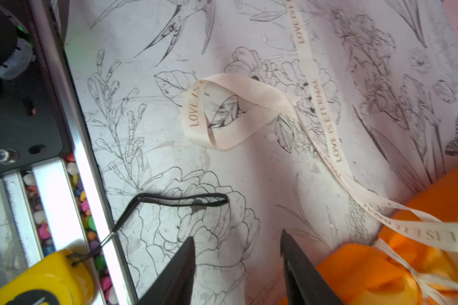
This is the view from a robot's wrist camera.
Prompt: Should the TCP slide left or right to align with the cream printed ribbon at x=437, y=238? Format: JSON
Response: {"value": "right"}

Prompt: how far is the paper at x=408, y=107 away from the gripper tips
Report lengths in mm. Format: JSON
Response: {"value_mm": 378}

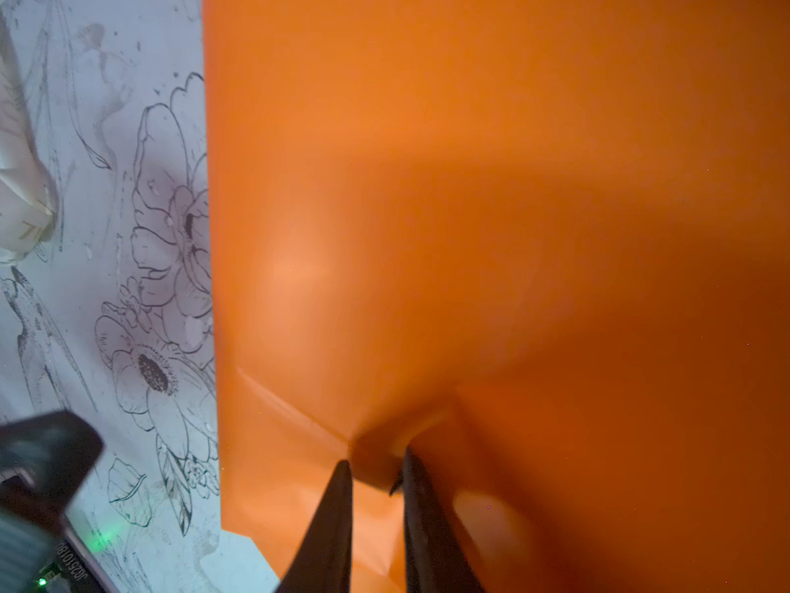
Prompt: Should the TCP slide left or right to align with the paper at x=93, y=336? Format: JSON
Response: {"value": "left"}

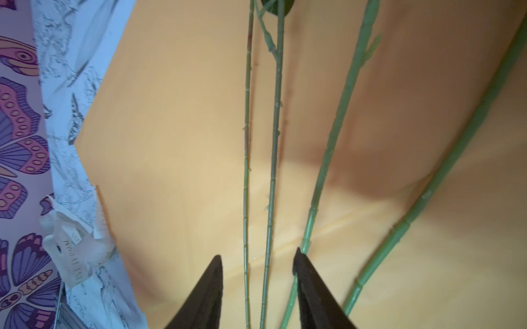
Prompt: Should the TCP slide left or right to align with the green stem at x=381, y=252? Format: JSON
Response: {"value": "right"}

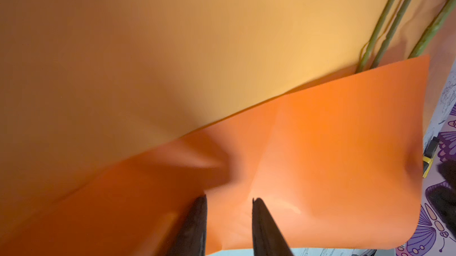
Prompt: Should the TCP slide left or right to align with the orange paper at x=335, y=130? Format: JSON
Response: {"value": "right"}

